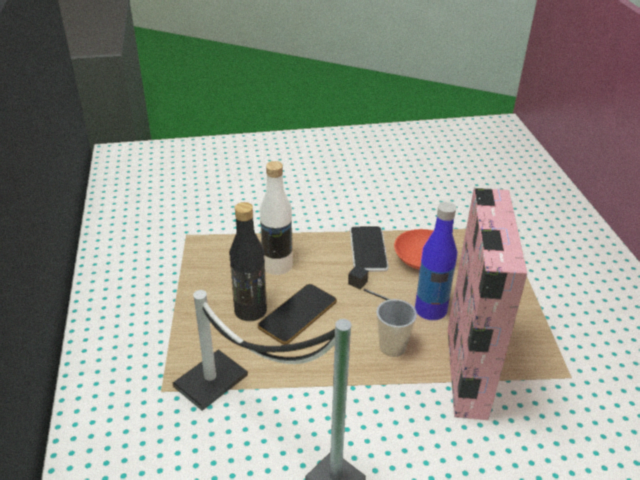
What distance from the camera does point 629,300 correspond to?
1.293m

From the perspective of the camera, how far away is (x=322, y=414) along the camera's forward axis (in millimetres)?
1076

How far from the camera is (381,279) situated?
1.327 m

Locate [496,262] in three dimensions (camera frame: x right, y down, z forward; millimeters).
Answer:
(231, 29, 897)

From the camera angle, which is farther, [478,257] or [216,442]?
[216,442]

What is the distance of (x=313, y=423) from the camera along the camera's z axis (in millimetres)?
1062

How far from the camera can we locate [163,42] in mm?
3939

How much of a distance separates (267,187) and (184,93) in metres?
2.368

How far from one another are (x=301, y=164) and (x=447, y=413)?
77.0 cm

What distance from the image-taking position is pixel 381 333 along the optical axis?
114.5 centimetres

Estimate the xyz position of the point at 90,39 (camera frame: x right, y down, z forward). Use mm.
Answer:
(-740, -647, 2214)

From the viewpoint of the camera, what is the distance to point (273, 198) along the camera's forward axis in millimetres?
1236

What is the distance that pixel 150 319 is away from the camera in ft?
4.049

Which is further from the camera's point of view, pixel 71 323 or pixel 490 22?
pixel 490 22

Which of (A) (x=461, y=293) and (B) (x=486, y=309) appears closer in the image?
(B) (x=486, y=309)

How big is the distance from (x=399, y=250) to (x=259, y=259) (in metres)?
0.339

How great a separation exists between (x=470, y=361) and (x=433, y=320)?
0.824 ft

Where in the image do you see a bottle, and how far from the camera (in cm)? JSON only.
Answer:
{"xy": [276, 222], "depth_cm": 125.4}
